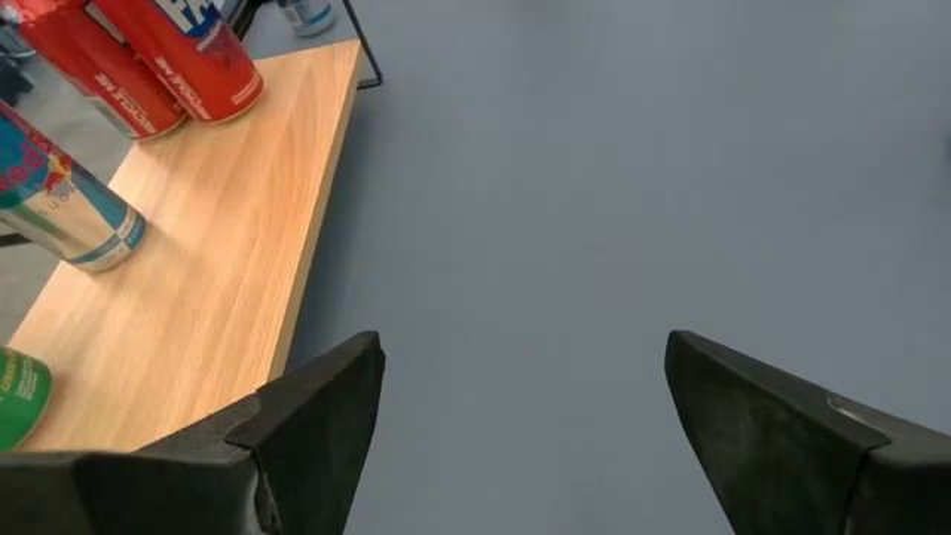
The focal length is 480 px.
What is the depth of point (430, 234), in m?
0.35
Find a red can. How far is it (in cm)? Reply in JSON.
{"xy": [64, 28], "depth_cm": 32.6}
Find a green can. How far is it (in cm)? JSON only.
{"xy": [24, 372], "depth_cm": 25.3}
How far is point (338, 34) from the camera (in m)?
0.54
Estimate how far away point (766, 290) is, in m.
0.27
